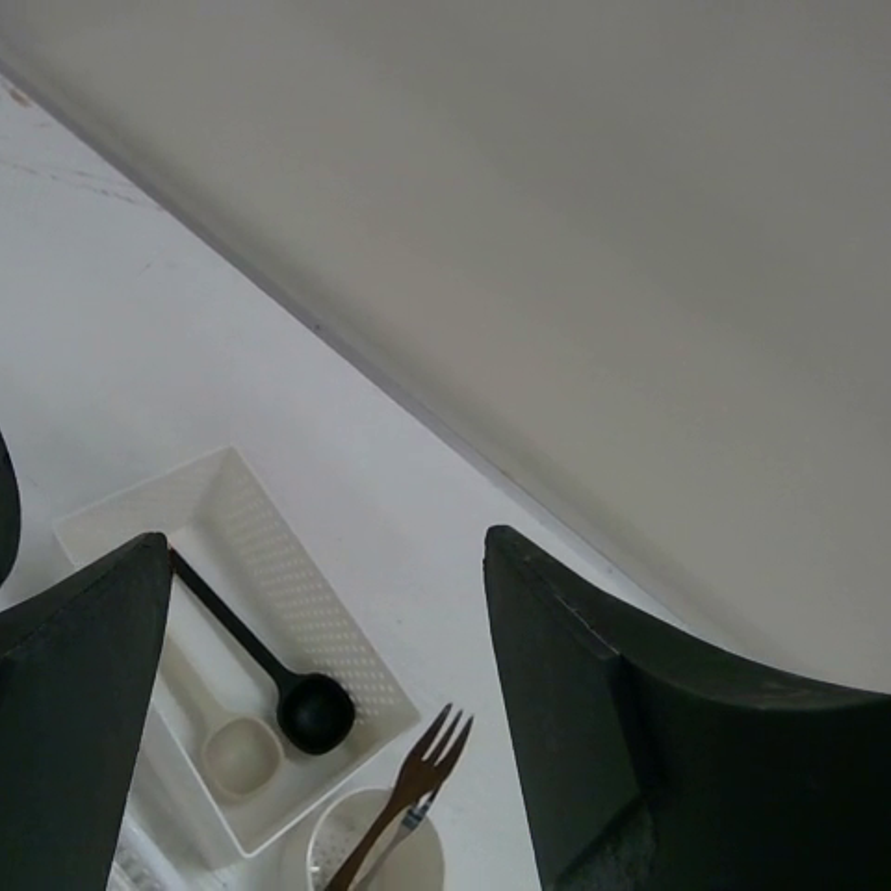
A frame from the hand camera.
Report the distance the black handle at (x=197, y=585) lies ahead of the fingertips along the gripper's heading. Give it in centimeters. Estimated 16.4 cm.
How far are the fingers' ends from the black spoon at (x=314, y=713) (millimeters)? 335 mm.
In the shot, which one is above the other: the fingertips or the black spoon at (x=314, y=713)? In the shot, the fingertips are above the black spoon at (x=314, y=713).
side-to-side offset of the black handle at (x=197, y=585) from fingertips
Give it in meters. About 0.097 m left.
